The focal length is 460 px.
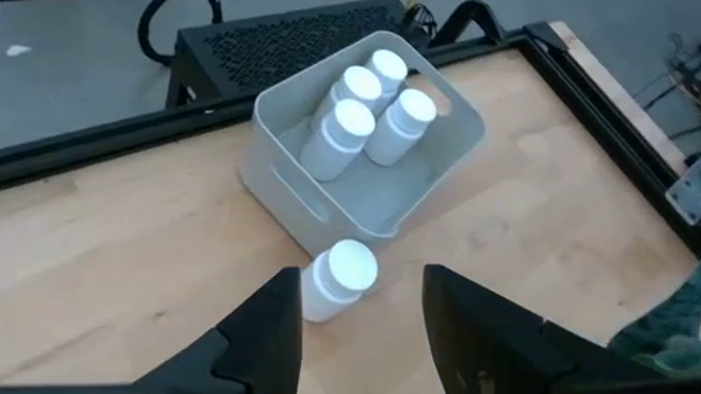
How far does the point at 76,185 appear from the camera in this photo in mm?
315

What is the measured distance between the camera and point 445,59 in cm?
58.3

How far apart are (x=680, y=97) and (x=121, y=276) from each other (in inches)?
141.92

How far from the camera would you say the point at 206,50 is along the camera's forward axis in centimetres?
79.8

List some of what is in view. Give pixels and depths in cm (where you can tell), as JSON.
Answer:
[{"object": "basket", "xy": [285, 135]}, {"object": "loose bottle", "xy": [337, 279], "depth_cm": 29.7}]

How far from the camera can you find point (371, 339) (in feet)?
1.184

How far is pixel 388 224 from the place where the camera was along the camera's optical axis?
416 millimetres

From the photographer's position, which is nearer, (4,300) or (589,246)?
(4,300)

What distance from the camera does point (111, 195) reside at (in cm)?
32.3

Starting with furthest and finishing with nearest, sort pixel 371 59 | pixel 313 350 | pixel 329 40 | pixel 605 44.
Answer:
pixel 605 44 > pixel 329 40 > pixel 371 59 > pixel 313 350

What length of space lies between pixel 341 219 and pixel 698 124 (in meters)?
3.443

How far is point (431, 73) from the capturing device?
17.59 inches

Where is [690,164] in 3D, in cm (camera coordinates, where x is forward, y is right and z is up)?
(71.7, 50.3, 4.9)

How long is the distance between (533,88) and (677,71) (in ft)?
10.710

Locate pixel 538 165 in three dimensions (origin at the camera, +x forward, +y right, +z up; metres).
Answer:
(0.570, 0.224, 0.038)

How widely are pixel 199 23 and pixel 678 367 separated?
161.7 cm

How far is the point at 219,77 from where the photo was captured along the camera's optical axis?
78.0cm
